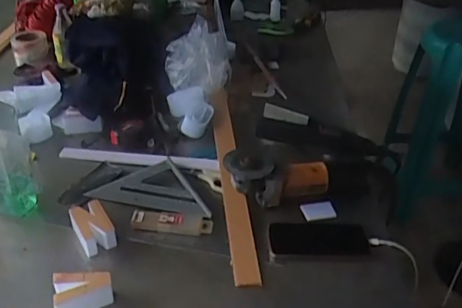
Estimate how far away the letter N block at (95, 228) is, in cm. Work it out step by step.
Endpoints: (73, 206), (95, 255)
Real size ≈ 9.0 cm
Size in pixels = √((95 - 73)² + (255 - 206)²) = 54 px
Focal length ≈ 510 px
Distance = focal length · real size / size in pixels = 510 · 9.0 / 54 = 85.0 cm
